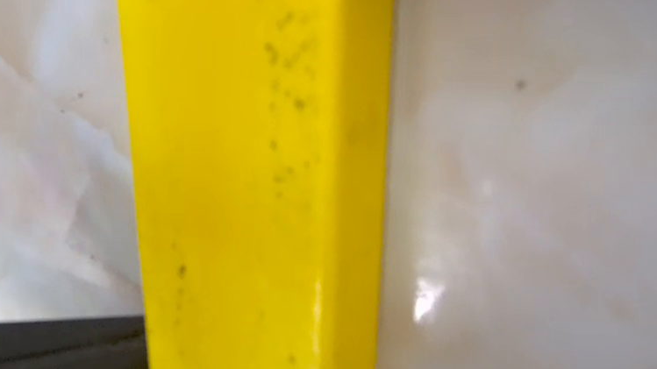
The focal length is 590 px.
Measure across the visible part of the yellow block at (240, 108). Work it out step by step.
Physical span ≈ 3.1 cm
Edge pixels: (130, 118), (389, 96)
Span in the image = √((389 - 130)² + (118 - 96)²) = 260 px
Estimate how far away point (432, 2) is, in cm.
6.4
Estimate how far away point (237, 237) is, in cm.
6.8
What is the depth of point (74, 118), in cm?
10.3
